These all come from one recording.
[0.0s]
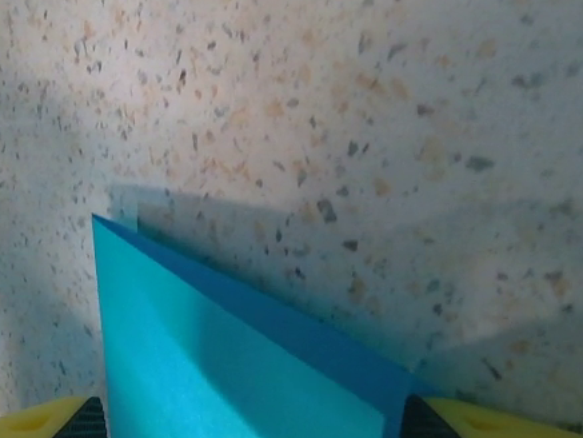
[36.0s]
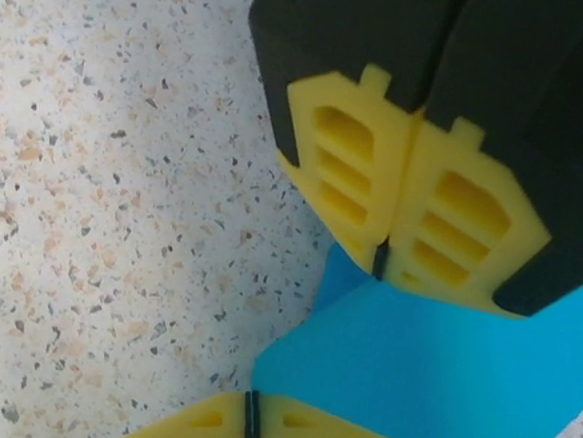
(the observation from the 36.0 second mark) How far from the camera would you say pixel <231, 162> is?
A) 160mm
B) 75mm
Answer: A)
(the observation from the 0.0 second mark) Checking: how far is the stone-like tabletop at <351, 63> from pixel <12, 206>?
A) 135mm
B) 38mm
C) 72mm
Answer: A)
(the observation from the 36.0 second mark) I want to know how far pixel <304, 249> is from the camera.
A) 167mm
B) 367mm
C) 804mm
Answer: A)
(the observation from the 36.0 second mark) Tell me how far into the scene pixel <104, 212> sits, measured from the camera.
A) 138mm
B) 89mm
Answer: A)
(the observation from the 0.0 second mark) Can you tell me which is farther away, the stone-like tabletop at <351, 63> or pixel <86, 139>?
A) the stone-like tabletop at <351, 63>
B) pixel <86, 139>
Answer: B)
